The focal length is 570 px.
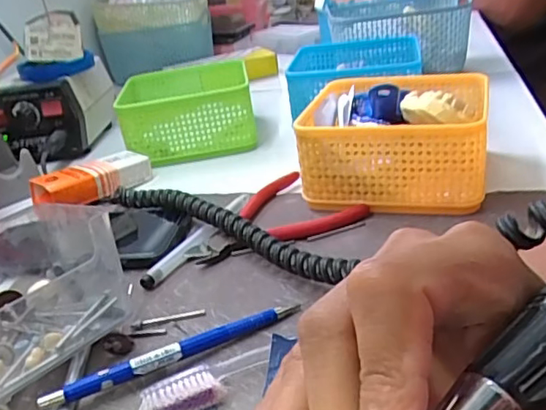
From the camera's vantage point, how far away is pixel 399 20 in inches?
24.80

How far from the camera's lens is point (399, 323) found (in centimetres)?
13.3

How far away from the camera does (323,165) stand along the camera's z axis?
40.0cm

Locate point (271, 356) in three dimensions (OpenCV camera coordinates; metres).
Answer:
(-0.001, 0.073, 0.276)

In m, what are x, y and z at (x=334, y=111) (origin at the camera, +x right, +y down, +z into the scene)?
(0.052, -0.078, 0.478)

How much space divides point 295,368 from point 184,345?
137mm

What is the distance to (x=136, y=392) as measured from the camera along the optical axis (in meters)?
0.278

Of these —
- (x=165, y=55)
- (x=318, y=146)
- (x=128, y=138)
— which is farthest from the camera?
(x=165, y=55)

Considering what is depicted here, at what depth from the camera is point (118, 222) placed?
1.510 feet

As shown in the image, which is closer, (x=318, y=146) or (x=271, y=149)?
(x=318, y=146)

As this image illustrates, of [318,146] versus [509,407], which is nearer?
[509,407]

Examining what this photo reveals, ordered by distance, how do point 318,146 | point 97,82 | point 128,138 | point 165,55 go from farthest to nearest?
point 165,55 → point 97,82 → point 128,138 → point 318,146

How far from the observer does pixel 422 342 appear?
0.433 feet

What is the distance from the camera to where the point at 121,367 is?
0.274 m

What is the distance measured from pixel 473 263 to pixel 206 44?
29.92 inches

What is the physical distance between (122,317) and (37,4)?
0.614 m

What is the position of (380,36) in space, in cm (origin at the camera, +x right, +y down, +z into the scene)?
(11.7, -18.5, 62.6)

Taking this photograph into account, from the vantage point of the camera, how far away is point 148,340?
0.312m

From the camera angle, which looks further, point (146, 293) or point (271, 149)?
point (271, 149)

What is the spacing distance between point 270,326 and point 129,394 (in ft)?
0.258

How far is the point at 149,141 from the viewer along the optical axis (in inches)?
20.93

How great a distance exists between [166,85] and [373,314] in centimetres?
53.0

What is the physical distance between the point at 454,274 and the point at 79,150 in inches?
20.09
